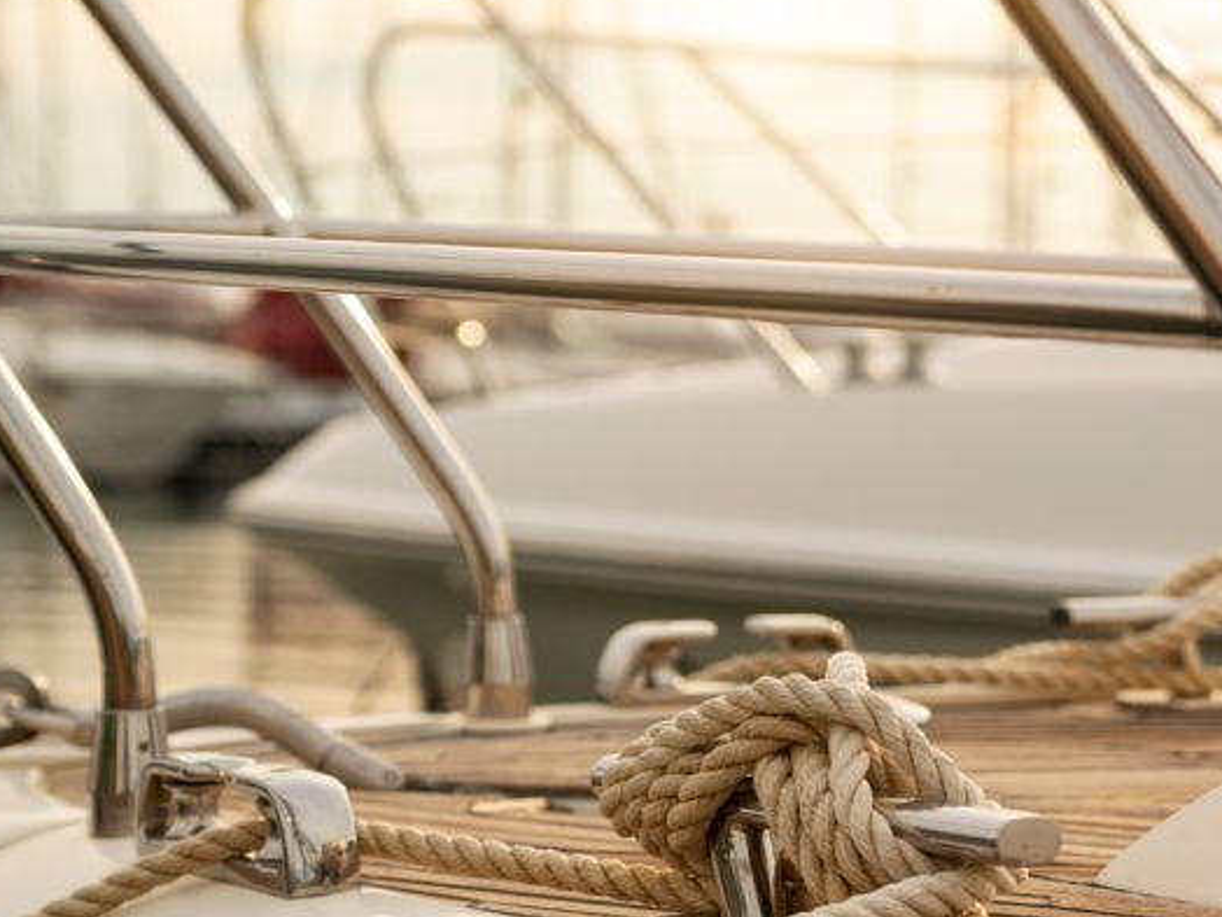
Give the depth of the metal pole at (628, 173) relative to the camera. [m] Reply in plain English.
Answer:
Close to 3.63 m.
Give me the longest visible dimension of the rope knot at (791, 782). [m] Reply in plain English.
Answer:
Estimated 0.17 m.
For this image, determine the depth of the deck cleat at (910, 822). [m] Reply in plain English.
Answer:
That's 1.46 m.
